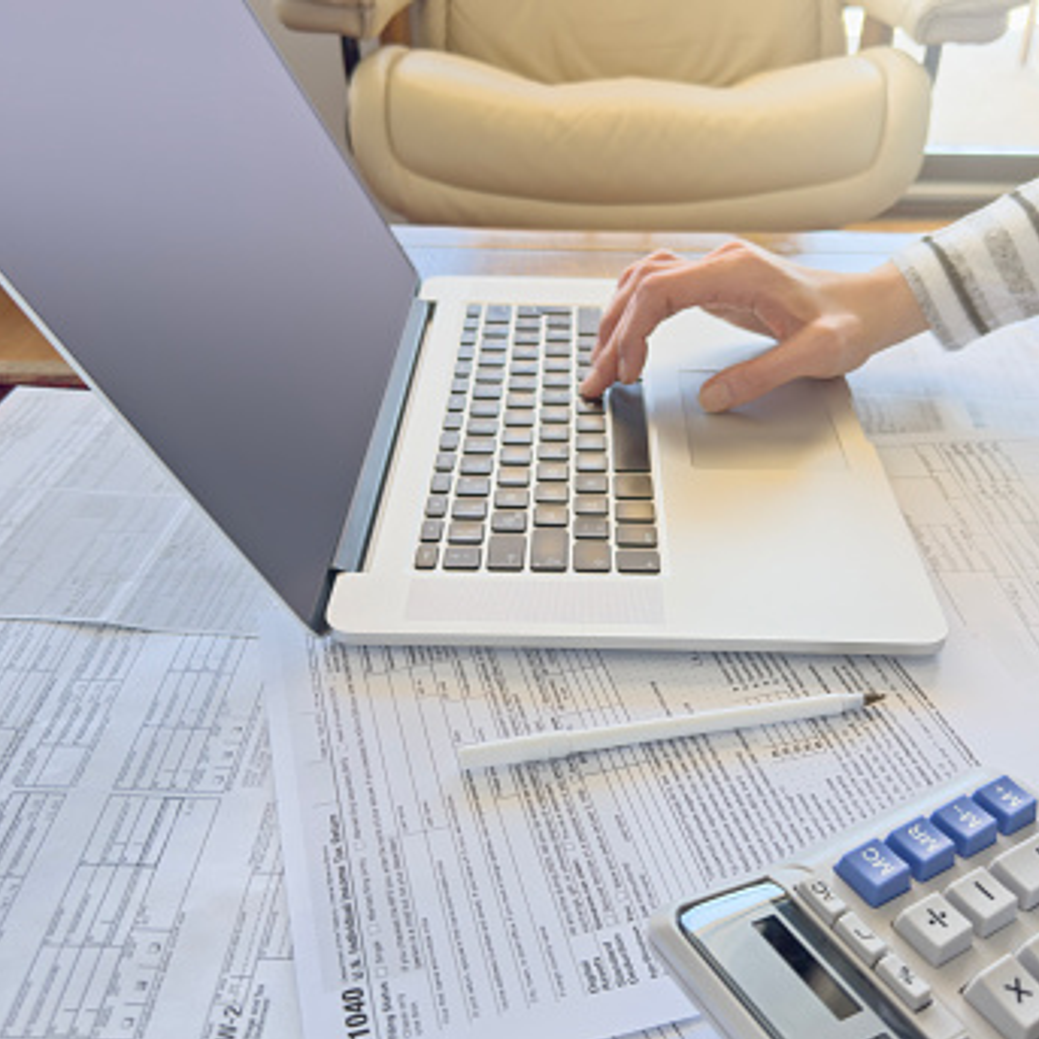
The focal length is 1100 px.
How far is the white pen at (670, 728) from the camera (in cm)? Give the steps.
Opposite edges: (456, 760), (880, 694)
Actual size across the view ≈ 15.3 cm
Size in the image = √((880 - 456)² + (760 - 694)²) = 429 px
Distance from the camera = focal length × actual size / size in the image = 1100 × 15.3 / 429 = 39.2 cm
